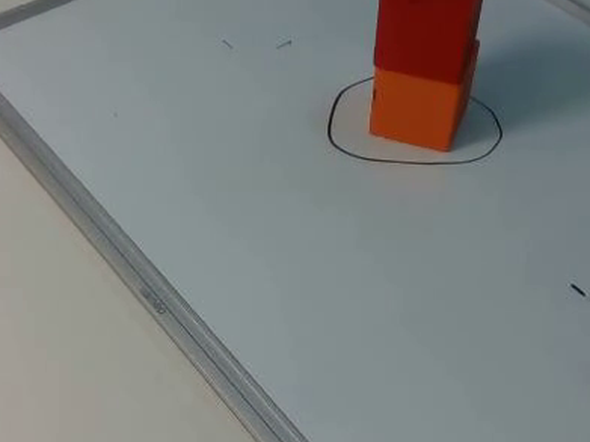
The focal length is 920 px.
- If I'm looking through this camera, how far away is the red cube at 430,8? Measure in cm. Number only.
= 51
- How far away does the orange cube at 423,107 sit from the point where this was shot? Measure in cm. Number only.
= 55
- Is the spot at 116,29 farther from the camera than the spot at 334,290?
= Yes.
- Please give distance of the red cube at 430,8 from the orange cube at 423,107. Measure in cm. Number only.
= 6
